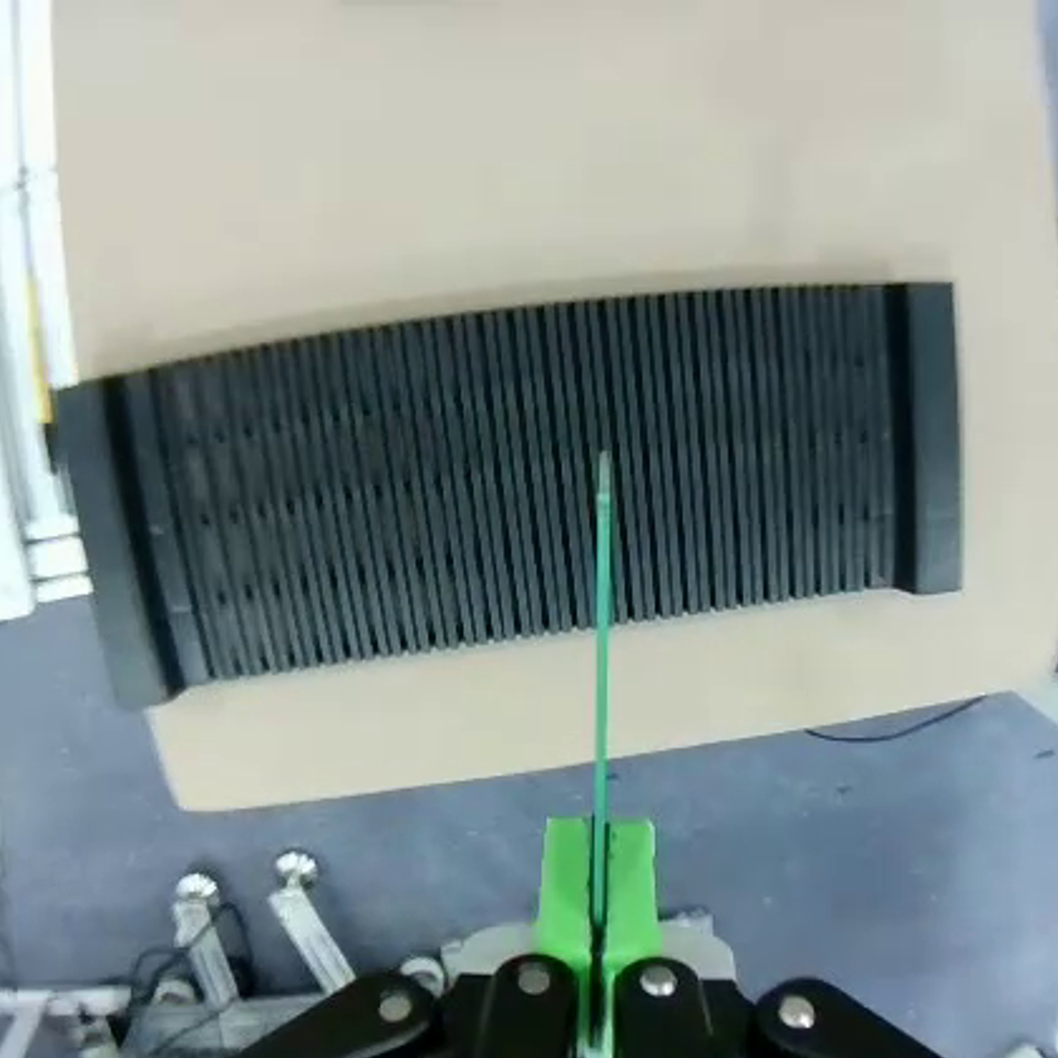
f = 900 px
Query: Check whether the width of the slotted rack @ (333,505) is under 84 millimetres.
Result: no
